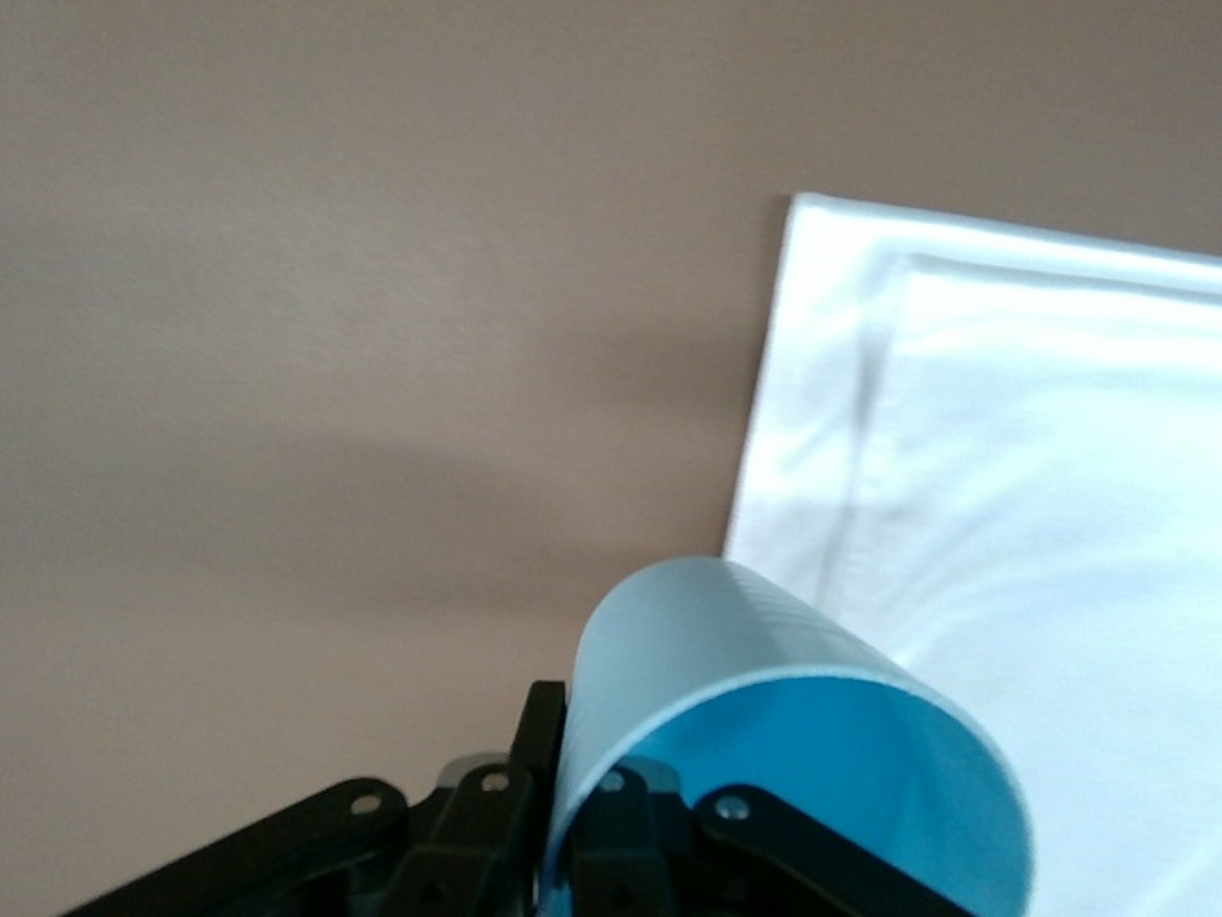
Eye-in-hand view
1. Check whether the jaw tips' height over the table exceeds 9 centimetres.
yes
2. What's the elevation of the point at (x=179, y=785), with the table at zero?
roughly 0 centimetres
